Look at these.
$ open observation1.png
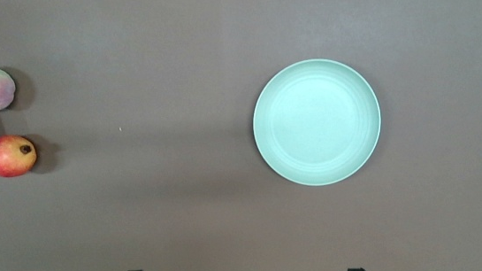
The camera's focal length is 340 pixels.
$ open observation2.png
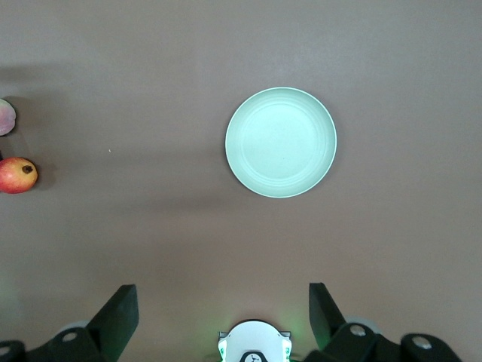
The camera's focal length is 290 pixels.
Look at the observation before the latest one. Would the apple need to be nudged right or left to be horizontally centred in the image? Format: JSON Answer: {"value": "right"}
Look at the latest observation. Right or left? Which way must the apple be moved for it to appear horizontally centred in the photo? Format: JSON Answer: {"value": "right"}
